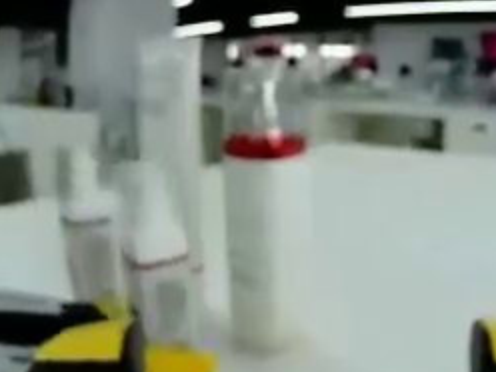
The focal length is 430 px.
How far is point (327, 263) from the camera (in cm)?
39.4
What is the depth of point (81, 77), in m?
3.850
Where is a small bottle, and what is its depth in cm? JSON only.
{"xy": [265, 151], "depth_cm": 21.9}
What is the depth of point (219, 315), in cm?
28.9
